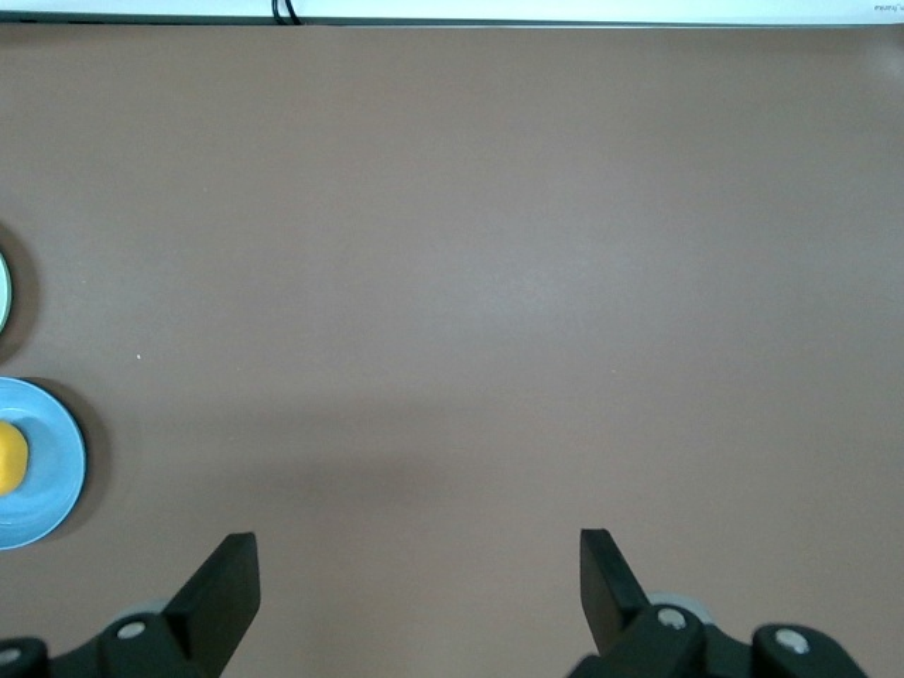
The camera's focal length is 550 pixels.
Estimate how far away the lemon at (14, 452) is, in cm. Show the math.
Physical size ≈ 7.0 cm
Opposite edges: (14, 427), (14, 489)
Apparent size = 489 − 427 = 62 px
Depth = focal length × physical size ÷ apparent size = 550 × 7.0 ÷ 62 = 62.1 cm
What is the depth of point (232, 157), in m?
0.63
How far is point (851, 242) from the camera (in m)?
0.64
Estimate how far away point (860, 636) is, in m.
0.66
